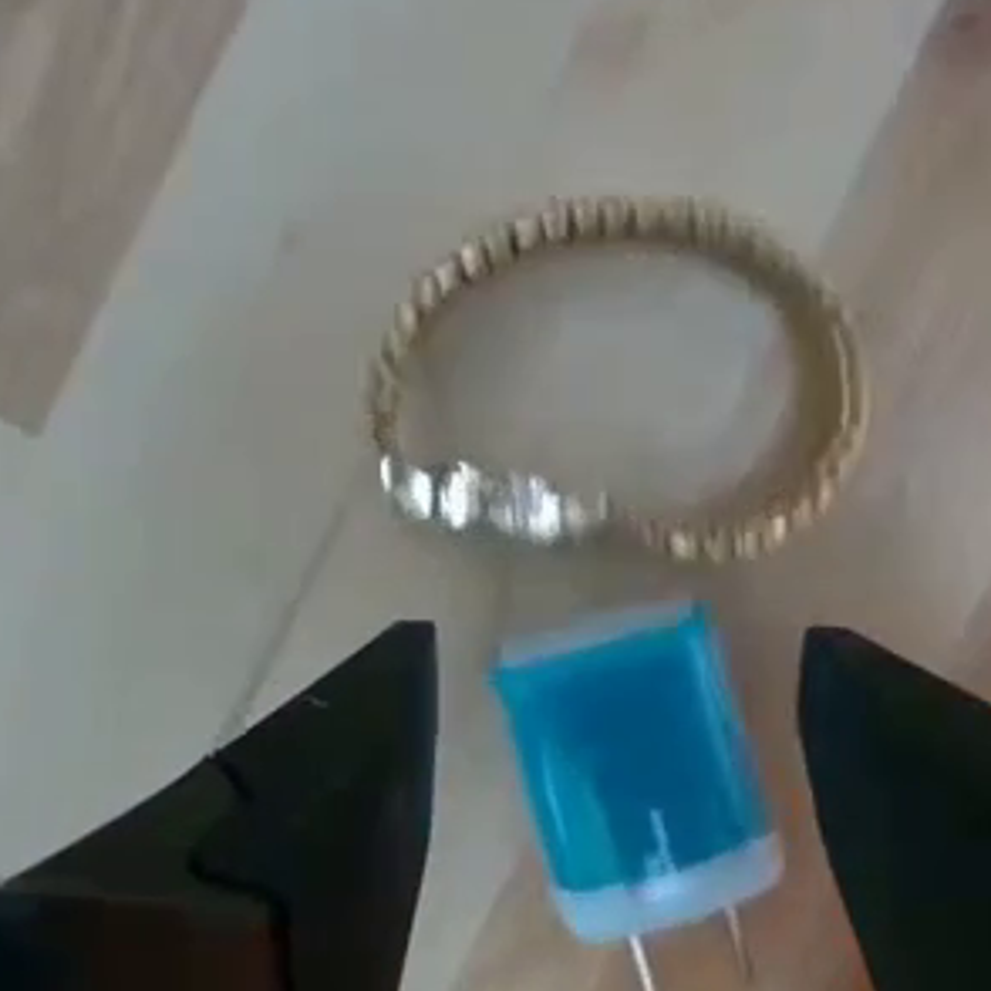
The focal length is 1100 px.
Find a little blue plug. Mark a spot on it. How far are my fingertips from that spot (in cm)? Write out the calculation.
Where the fingertips would meet: pixel (624, 671), depth ~ 10.9 cm
Little blue plug: pixel (618, 692), depth ~ 13.1 cm
Ahead = object depth - fingertip depth = 13.1 - 10.9 = 2.2 cm
Right of the fingertips ~ 0.1 cm
Down from the fingertips ~ 0.6 cm
Distance = sqrt(ahead**2 + right**2 + down**2) = sqrt(2.2**2 + 0.1**2 + 0.6**2) = 2.3 cm
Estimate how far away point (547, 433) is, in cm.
15.5
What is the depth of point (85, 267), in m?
0.153
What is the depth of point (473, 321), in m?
0.154
